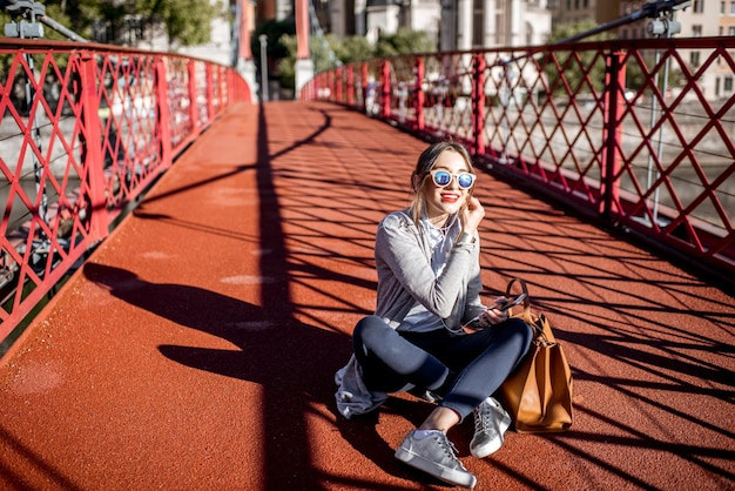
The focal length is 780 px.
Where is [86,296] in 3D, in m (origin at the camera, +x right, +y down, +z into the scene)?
(-1.31, 0.24, 3.65)

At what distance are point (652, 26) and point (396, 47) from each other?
1803 inches

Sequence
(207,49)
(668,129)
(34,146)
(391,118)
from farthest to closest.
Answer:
(668,129) → (207,49) → (391,118) → (34,146)

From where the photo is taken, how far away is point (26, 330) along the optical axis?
3.13m

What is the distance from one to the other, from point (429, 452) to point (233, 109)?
1673cm

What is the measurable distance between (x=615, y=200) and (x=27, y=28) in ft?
12.0

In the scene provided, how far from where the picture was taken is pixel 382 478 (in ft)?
6.88

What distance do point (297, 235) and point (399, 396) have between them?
236cm

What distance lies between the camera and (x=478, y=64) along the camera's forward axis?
25.3ft

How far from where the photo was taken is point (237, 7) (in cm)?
3934

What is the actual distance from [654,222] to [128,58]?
3.69 metres

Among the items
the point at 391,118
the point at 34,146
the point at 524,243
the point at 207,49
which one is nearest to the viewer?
the point at 34,146

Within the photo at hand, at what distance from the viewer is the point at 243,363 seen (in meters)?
2.87

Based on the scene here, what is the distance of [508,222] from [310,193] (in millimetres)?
1803

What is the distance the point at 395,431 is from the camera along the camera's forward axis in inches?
92.9

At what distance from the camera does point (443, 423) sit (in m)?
2.14

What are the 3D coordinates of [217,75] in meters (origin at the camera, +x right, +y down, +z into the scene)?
(-2.82, -3.19, 14.70)

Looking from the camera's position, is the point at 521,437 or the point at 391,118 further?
the point at 391,118

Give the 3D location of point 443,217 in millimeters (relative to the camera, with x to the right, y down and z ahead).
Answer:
(238, -87, 2459)

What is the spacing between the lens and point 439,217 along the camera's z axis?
2.46m

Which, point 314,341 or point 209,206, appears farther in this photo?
point 209,206

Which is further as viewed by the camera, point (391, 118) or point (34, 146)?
point (391, 118)

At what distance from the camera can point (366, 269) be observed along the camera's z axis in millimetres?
4070
